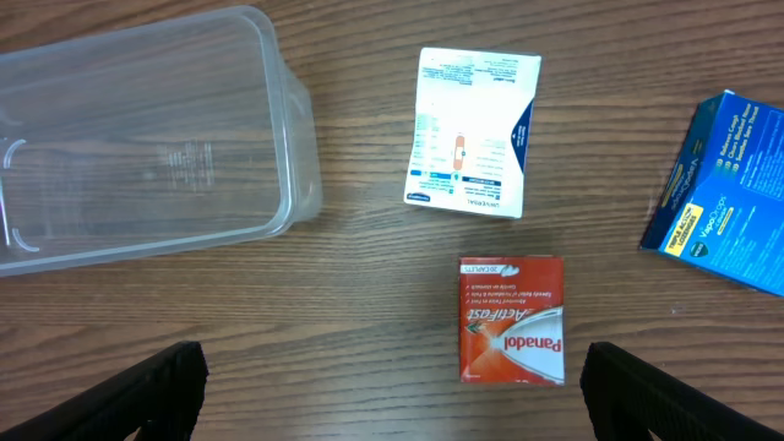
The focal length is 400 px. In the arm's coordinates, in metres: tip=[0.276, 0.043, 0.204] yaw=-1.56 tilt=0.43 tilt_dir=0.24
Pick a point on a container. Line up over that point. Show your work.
Container: at (159, 157)
Going straight down, the gripper lands at: (419, 259)
Offset right in the picture ≈ -0.221 m
Offset up in the picture ≈ 0.083 m
Picture right, in the arm's axes = (cos(yaw), sin(yaw)) = (cos(-1.56), sin(-1.56)) = (0.011, -1.000)
Picture up, in the arm's axes = (-sin(yaw), cos(yaw)) = (1.000, 0.011)
Move = offset right × picture right + offset up × picture up = -0.221 × (0.011, -1.000) + 0.083 × (1.000, 0.011) = (0.081, 0.222) m
New position = tip + move = (0.276, 0.043) + (0.081, 0.222) = (0.357, 0.265) m
Distance to move = √(0.081² + 0.222²) = 0.236 m
Lined up to begin with (within 0.02 m)? 0.236 ≥ 0.02, so no
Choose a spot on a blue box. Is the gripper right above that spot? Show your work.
Blue box: at (717, 224)
Going straight down, the gripper lands at: (419, 259)
Offset right in the picture ≈ 0.193 m
Offset up in the picture ≈ 0.029 m
Picture right, in the arm's axes = (cos(yaw), sin(yaw)) = (cos(-1.56), sin(-1.56)) = (0.011, -1.000)
Picture up, in the arm's axes = (-sin(yaw), cos(yaw)) = (1.000, 0.011)
Move = offset right × picture right + offset up × picture up = 0.193 × (0.011, -1.000) + 0.029 × (1.000, 0.011) = (0.031, -0.193) m
New position = tip + move = (0.276, 0.043) + (0.031, -0.193) = (0.307, -0.150) m
Distance to move = √(0.031² + (-0.193)²) = 0.195 m
Lined up (within 0.02 m)? 0.195 ≥ 0.02, so no
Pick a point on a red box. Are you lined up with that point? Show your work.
Red box: at (510, 286)
Going straight down, the gripper lands at: (419, 259)
Offset right in the picture ≈ 0.063 m
Offset up in the picture ≈ -0.014 m
Picture right, in the arm's axes = (cos(yaw), sin(yaw)) = (cos(-1.56), sin(-1.56)) = (0.011, -1.000)
Picture up, in the arm's axes = (-sin(yaw), cos(yaw)) = (1.000, 0.011)
Move = offset right × picture right + offset up × picture up = 0.063 × (0.011, -1.000) + (-0.014) × (1.000, 0.011) = (-0.013, -0.063) m
New position = tip + move = (0.276, 0.043) + (-0.013, -0.063) = (0.263, -0.020) m
Distance to move = √((-0.013)² + (-0.063)²) = 0.064 m
Lined up (within 0.02 m)? 0.064 ≥ 0.02, so no
